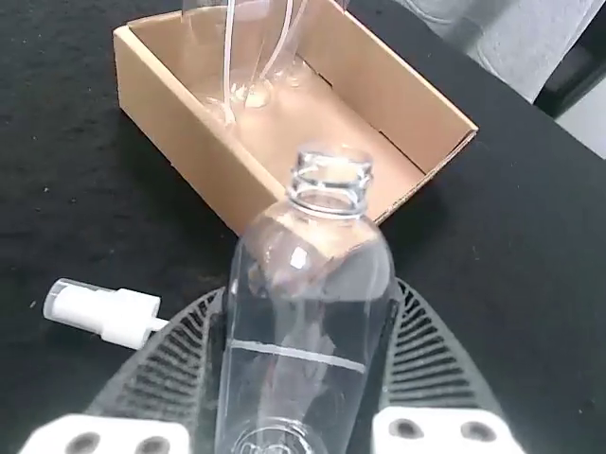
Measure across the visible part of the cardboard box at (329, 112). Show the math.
Real size: about 18.2 cm
Edge pixels: (141, 129), (450, 102)
Size in the image = sqrt((450 - 141)^2 + (129 - 102)^2) = 310 px
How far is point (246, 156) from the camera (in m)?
0.188
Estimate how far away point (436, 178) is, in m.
0.295
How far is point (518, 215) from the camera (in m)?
0.303
